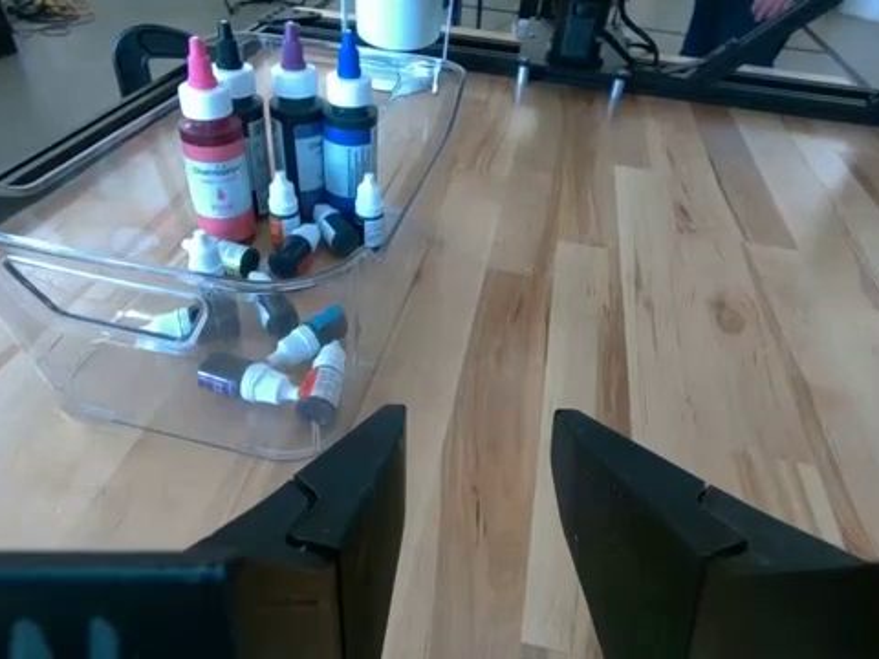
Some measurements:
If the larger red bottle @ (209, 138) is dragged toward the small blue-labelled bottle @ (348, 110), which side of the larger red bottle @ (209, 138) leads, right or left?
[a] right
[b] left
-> a
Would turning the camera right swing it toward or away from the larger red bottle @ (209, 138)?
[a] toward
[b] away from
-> b
